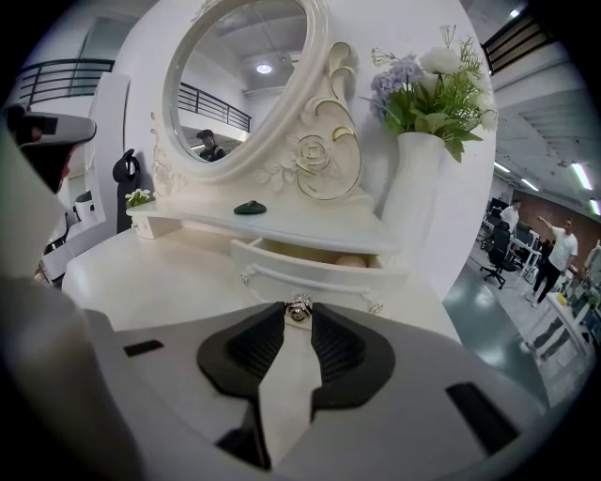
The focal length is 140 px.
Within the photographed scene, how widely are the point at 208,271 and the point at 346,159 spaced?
31.4cm

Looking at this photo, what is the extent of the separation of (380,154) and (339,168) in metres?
0.082

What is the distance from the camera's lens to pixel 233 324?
69 mm

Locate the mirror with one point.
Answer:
(239, 85)

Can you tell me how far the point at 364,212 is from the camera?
252 millimetres

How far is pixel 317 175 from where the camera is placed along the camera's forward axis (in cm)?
23.7

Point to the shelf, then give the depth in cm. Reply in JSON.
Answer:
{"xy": [283, 226], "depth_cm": 17.9}

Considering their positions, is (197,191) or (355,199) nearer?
(355,199)

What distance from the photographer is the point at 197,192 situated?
33.6cm

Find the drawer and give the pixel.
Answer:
(319, 273)

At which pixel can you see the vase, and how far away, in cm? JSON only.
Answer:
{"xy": [413, 189], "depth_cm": 17.6}

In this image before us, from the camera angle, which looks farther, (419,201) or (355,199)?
(355,199)

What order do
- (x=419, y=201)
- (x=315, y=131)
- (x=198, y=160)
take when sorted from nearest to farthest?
(x=419, y=201)
(x=315, y=131)
(x=198, y=160)

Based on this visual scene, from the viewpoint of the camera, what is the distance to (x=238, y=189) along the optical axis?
0.984 feet

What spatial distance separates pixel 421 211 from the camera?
179mm

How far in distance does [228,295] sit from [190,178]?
0.340 meters

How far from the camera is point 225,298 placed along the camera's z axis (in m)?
0.185

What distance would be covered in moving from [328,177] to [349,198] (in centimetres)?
5.6

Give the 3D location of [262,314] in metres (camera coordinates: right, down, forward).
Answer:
(-0.025, 0.052, 0.086)

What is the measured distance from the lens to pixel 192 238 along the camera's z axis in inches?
12.95

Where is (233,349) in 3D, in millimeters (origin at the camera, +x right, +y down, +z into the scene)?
(-32, 54, 54)
